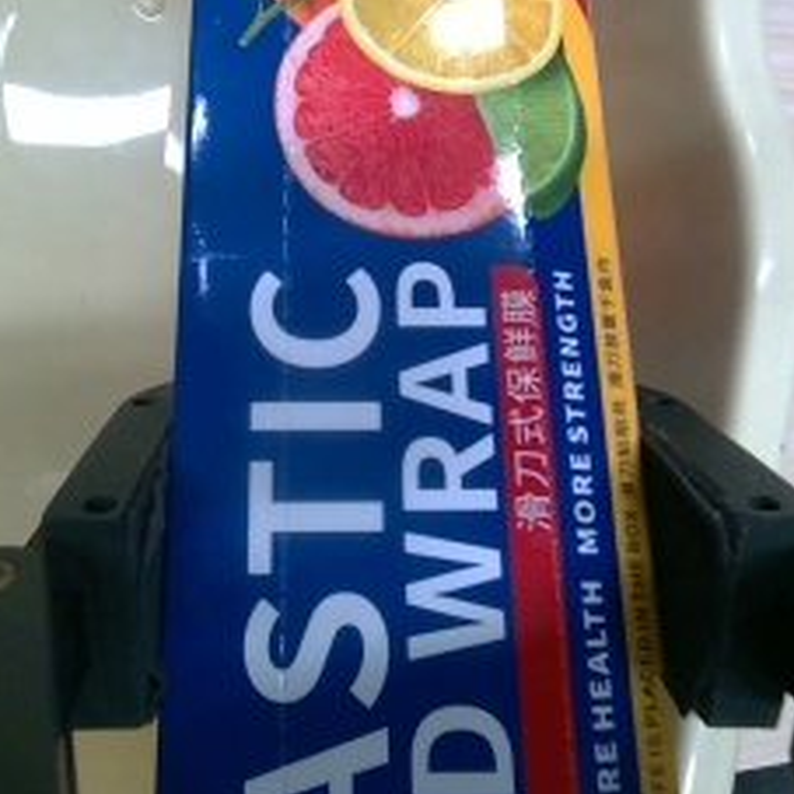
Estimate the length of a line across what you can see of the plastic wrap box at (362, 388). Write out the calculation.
Actual size ~ 5.0 cm
Edges: (176, 388), (634, 388)
Size in the image = 634 - 176 = 458 px
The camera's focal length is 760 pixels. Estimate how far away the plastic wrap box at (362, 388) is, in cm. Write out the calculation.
Distance from the camera = focal length * actual size / size in the image = 760 * 5.0 / 458 = 8.3 cm
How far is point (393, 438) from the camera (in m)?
0.08
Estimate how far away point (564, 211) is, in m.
0.09
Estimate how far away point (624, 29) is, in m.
0.10
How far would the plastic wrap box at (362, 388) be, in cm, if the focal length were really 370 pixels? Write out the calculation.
Distance from the camera = focal length * actual size / size in the image = 370 * 5.0 / 458 = 4.0 cm
